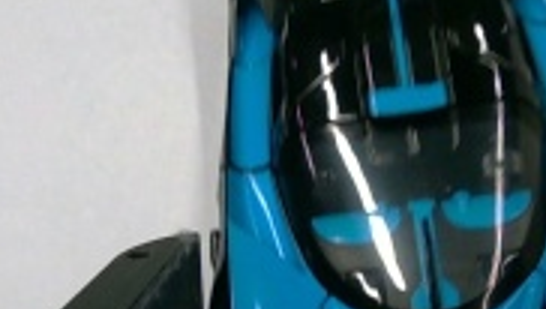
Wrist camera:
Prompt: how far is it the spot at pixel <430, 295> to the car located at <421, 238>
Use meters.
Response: Estimated: 0.007 meters.

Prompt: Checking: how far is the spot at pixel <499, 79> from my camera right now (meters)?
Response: 0.087 meters or so.

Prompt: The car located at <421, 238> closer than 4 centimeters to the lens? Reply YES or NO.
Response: NO

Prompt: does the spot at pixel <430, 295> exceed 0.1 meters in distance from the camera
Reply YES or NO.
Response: NO

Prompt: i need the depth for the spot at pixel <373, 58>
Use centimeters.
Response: Estimated at 9.1 centimeters.

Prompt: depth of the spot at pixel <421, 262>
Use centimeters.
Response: About 7.9 centimeters.

